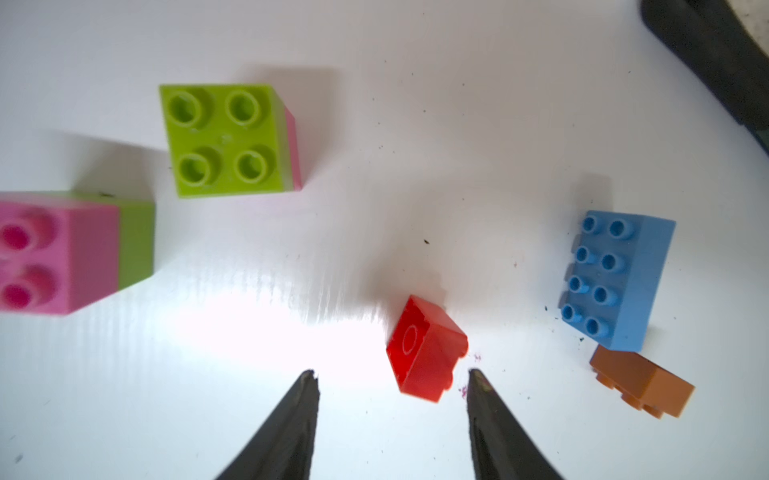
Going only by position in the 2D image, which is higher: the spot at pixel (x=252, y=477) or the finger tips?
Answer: the finger tips
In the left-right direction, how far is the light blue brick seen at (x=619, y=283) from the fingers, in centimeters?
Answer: right: 11.6 cm
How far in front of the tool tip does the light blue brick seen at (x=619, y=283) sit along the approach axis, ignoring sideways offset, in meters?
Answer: 0.051 m
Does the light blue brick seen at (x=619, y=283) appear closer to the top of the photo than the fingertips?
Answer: yes
